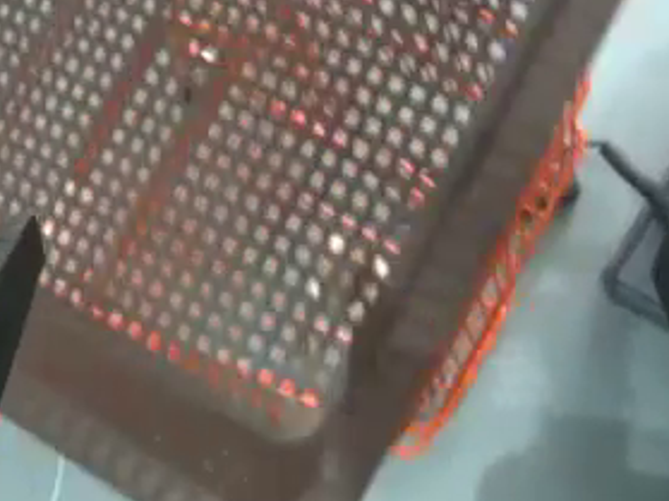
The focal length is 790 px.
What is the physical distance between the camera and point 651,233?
91.4 centimetres

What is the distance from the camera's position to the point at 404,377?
0.826ft

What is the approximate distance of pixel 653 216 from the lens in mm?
915

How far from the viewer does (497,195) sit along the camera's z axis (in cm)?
25.7
